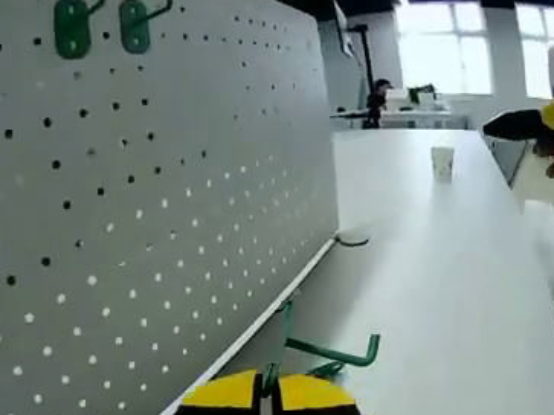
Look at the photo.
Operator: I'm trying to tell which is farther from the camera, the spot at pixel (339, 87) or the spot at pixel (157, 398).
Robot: I think the spot at pixel (339, 87).
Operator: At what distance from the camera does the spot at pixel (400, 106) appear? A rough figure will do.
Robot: 12 feet.
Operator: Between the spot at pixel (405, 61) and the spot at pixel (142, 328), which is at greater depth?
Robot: The spot at pixel (405, 61) is further.
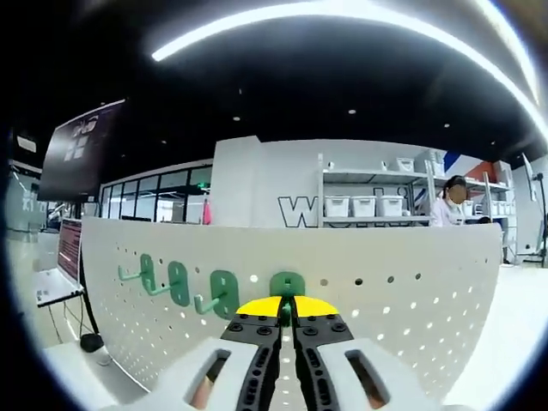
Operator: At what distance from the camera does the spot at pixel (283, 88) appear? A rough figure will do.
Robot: 6 feet.
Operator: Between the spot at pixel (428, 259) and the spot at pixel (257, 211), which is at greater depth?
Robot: The spot at pixel (257, 211) is further.
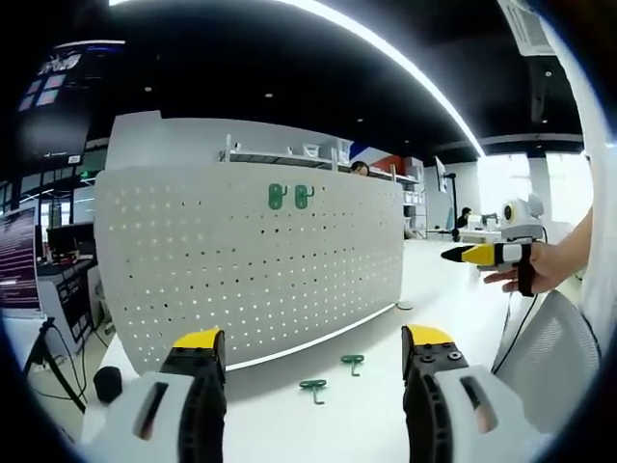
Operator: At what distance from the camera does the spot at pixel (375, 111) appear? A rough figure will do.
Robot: 9 feet.
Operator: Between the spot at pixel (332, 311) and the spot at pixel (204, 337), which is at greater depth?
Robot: The spot at pixel (332, 311) is further.
